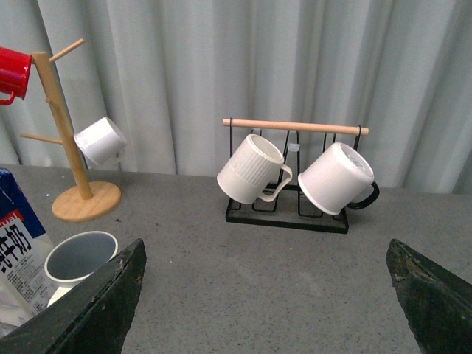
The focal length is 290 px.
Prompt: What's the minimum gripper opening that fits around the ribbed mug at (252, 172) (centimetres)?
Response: 10.6 cm

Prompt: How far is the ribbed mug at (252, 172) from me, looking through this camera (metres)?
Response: 0.475 m

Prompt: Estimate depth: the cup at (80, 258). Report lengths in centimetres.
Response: 38.5 cm

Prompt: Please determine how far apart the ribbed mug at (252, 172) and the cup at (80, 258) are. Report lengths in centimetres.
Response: 27.5 cm

